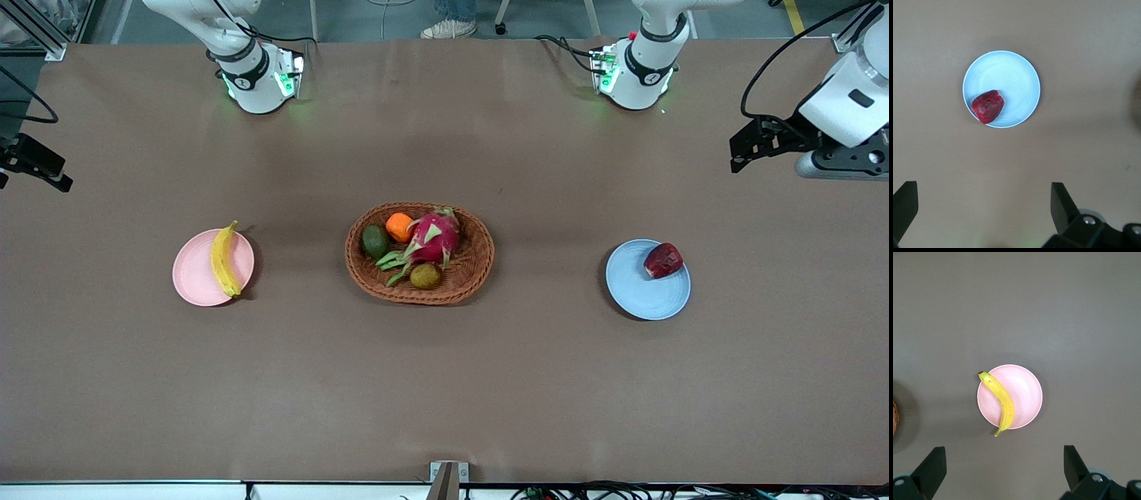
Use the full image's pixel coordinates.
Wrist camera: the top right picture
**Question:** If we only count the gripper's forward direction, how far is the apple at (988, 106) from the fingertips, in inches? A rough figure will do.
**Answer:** 15 in

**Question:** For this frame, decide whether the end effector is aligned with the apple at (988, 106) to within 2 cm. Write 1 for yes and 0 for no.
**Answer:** 0

